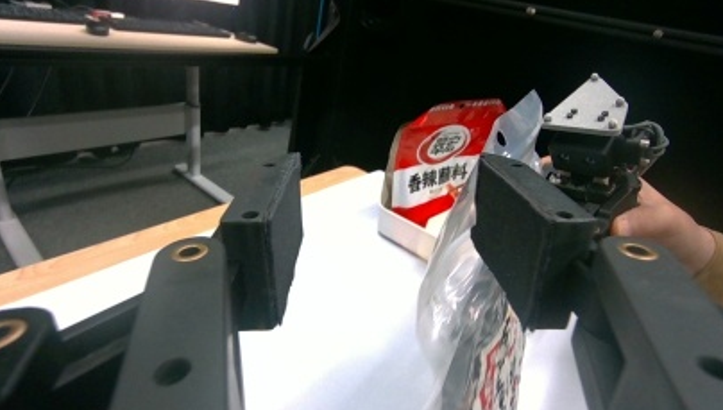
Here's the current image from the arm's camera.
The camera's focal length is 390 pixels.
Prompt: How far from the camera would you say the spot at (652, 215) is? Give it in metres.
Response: ~0.28 m

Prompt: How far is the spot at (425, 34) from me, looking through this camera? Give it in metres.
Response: ~1.31 m

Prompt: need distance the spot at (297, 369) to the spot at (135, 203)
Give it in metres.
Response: ~1.66 m

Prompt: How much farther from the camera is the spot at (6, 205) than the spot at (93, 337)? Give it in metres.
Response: ~1.33 m

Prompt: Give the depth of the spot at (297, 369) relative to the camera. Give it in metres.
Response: ~0.36 m

